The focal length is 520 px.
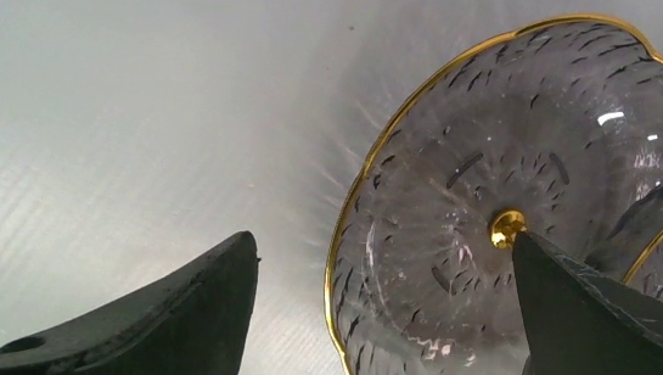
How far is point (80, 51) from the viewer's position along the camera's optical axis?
20.2 centimetres

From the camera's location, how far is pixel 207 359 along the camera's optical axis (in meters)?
0.111

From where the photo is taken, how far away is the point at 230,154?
0.233 m

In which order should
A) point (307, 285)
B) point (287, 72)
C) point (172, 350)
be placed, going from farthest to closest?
point (307, 285) > point (287, 72) > point (172, 350)

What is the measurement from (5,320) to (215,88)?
0.127 m

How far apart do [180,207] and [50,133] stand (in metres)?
0.056

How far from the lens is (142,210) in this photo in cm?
22.9

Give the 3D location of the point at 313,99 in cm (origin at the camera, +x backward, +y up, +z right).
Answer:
(-23.6, 3.9, -0.8)

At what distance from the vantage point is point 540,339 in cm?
11.9

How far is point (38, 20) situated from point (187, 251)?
10.7cm

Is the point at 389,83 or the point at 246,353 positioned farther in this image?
the point at 246,353

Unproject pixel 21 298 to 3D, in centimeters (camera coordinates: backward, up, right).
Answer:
(-22.7, -4.5, -12.5)

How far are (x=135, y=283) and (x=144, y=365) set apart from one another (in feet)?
0.546

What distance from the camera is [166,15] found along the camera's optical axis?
206 mm

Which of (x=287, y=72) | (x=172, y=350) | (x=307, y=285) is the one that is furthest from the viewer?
(x=307, y=285)

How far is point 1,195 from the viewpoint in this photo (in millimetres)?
211

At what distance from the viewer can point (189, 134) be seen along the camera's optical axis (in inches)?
8.84

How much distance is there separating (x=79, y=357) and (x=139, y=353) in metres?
0.013

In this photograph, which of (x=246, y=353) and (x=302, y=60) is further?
(x=246, y=353)

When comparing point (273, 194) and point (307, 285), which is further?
point (307, 285)

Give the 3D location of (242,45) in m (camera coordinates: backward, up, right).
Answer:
(-0.219, 0.058, -0.036)

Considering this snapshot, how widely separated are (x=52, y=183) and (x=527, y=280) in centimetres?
18.1

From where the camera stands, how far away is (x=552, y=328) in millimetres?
109
